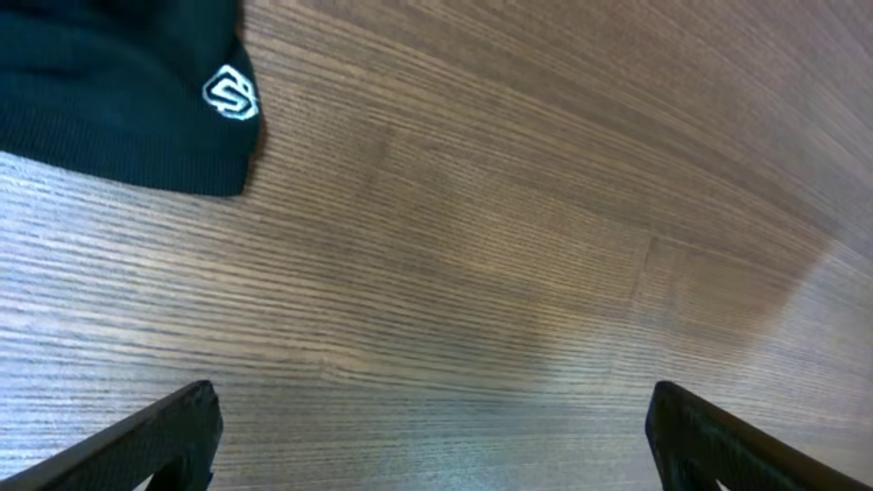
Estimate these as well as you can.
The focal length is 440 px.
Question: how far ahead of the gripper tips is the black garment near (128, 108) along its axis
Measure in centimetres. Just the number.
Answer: 6

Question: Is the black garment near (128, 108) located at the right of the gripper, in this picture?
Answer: no

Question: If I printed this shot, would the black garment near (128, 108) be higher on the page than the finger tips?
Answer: yes

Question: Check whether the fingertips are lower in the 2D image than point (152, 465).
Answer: no

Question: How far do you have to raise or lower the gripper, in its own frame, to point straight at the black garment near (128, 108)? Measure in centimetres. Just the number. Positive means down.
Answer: -5

